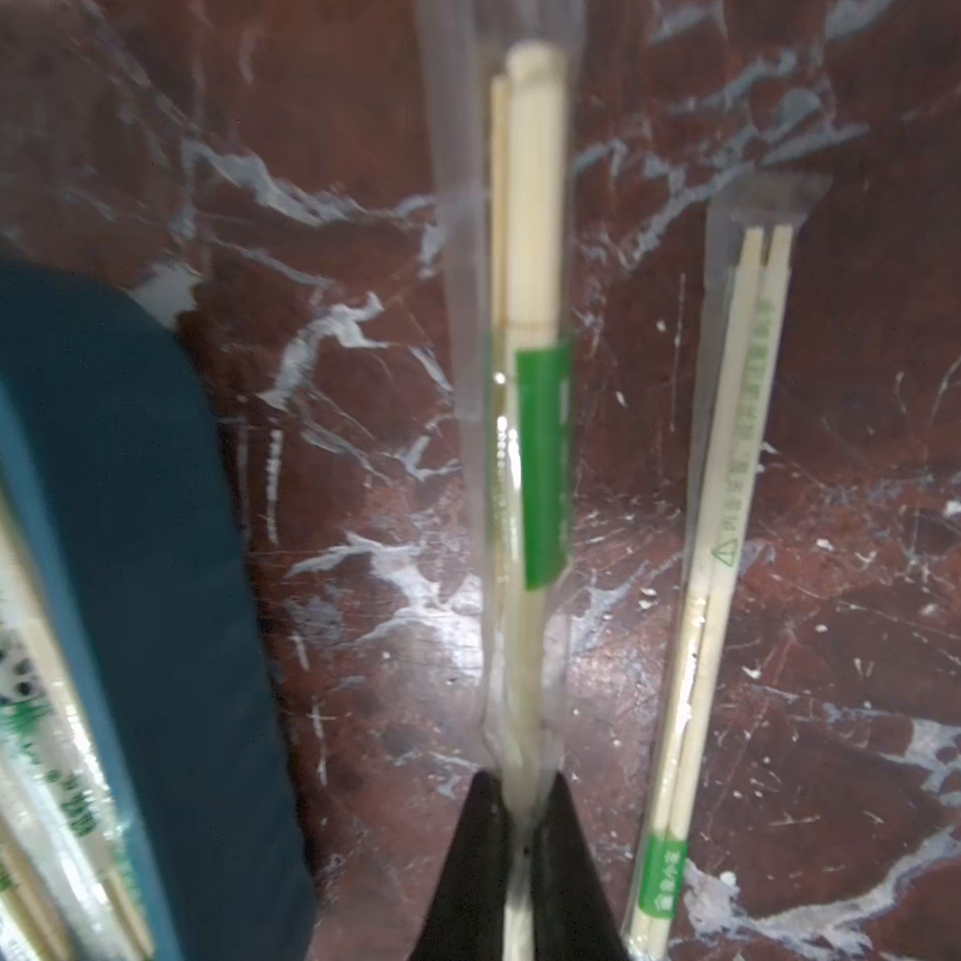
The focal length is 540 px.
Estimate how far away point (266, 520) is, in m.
0.157
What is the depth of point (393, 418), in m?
0.144
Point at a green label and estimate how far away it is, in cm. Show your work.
Pixel: (662, 852)
Edges: (654, 916), (668, 838)
Span in pixels = sqrt((668 - 654)**2 + (916 - 838)**2) = 79 px
Real span ~ 2.4 cm
Distance from the camera = focal length * real span / span in pixels = 540 * 2.4 / 79 = 16.4 cm
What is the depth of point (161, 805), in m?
0.108
